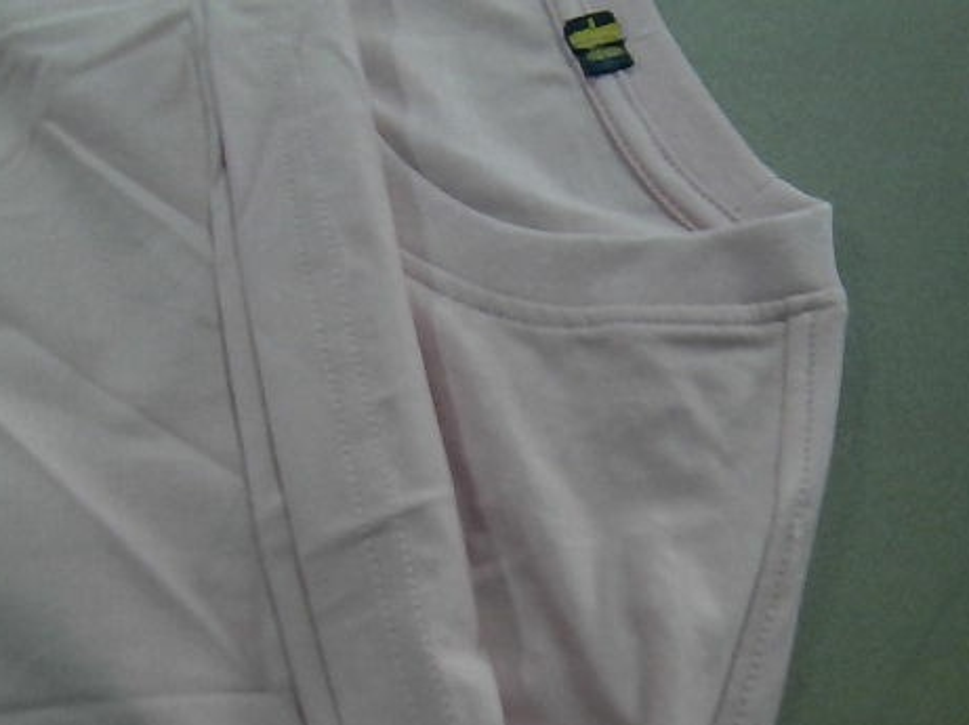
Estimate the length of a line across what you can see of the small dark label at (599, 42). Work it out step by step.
Real span ≈ 1.2 cm
Opposite edges: (572, 52), (622, 35)
Span in the image = √((622 − 572)² + (52 − 35)²) = 53 px
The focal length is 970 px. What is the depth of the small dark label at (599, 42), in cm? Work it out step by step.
Distance from the camera = focal length × real span / span in the image = 970 × 1.2 / 53 = 22.0 cm
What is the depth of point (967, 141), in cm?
21.1
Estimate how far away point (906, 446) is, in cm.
18.6
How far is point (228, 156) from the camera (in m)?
0.208
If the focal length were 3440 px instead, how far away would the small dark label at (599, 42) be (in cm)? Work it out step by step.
Distance from the camera = focal length × real span / span in the image = 3440 × 1.2 / 53 = 77.9 cm
